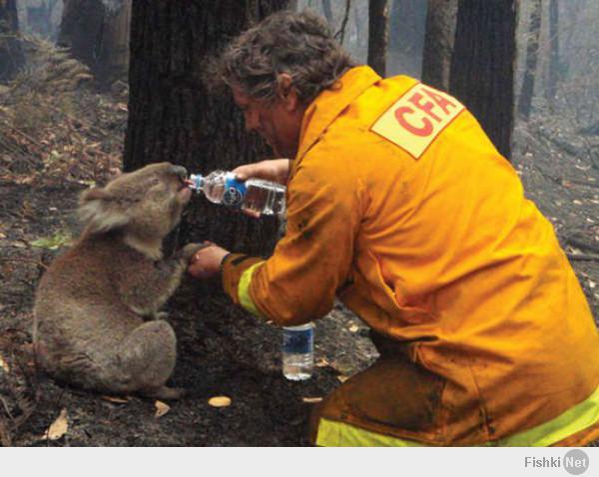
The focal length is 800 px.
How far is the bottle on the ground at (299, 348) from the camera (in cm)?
459.4
